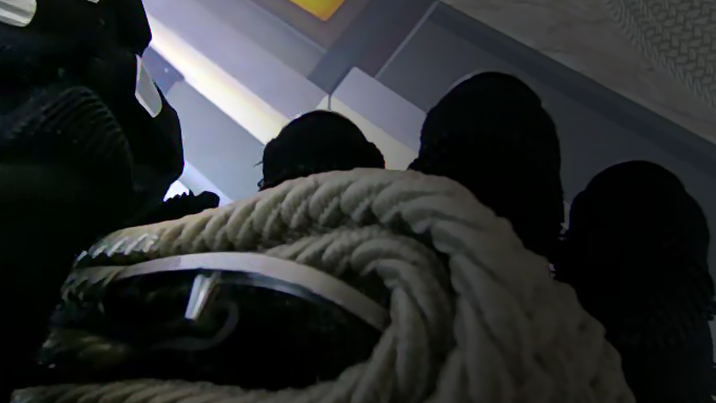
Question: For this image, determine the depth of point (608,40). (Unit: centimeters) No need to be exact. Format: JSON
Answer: {"estimate_cm": 34}

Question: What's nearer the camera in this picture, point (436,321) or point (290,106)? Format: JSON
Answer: {"estimate": "point (436,321)"}

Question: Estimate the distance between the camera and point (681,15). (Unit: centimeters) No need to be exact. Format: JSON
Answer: {"estimate_cm": 23}

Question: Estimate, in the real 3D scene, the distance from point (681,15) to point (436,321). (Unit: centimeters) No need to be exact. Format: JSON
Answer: {"estimate_cm": 21}

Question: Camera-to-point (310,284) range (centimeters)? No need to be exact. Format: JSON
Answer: {"estimate_cm": 8}

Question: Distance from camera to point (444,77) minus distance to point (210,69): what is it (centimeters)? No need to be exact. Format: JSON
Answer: {"estimate_cm": -7}

